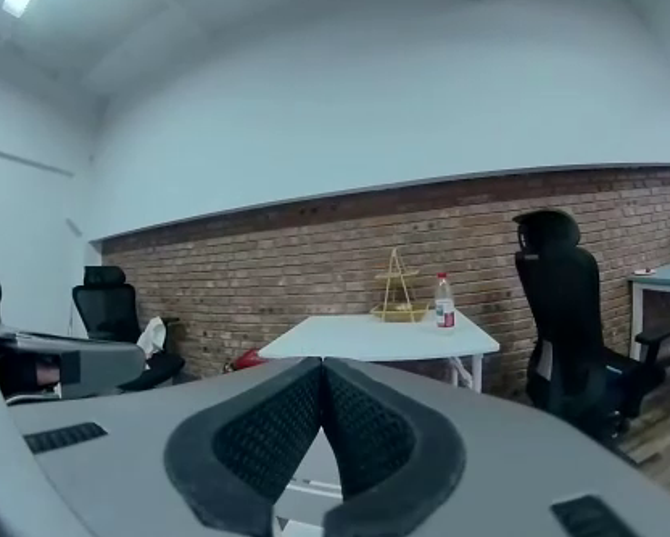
Q: farther from camera: the surface at (x=102, y=278) or the desk at (x=377, y=337)?
A: surface at (x=102, y=278)
Q: what is distance of the surface at (x=347, y=263) to the camera
Use m. Just the number.
A: 1.37
Q: Looking at this photo, what's the depth of the surface at (x=105, y=186) (m)? Just the number.
A: 1.75
Q: whats closer to the camera the surface at (x=142, y=104) or the surface at (x=255, y=160)
A: surface at (x=255, y=160)
Q: Give the depth of the surface at (x=211, y=183) relative to the camera. Use m. Just the number.
A: 1.42
Q: Could you estimate how far the surface at (x=339, y=283) is from the camera (m)? Just the number.
A: 1.38
Q: Can you measure the surface at (x=105, y=186) to the desk at (x=377, y=337) (m)? Just the number.
A: 2.76
